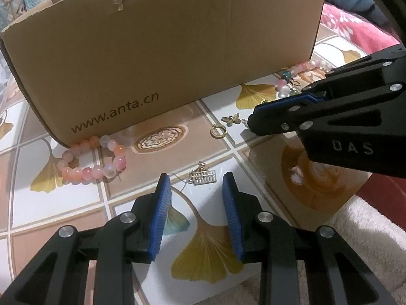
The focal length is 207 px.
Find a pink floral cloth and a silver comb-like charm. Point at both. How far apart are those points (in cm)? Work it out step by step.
Pink floral cloth: pixel (360, 29), depth ≈ 29.2 cm
Silver comb-like charm: pixel (203, 177), depth ≈ 13.6 cm
Offset across the image ≈ 41.6 cm
Depth offset = 29.2 − 13.6 = 15.6 cm
Straight-line distance = √(offset across the image² + depth offset²) = √(41.6² + 15.6²) = 44.4 cm
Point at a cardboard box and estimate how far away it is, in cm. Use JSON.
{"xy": [162, 49], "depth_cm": 13.6}
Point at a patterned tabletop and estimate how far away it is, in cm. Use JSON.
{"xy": [71, 217], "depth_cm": 11.4}
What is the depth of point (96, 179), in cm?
13.6
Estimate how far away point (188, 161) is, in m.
0.145
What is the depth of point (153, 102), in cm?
16.5
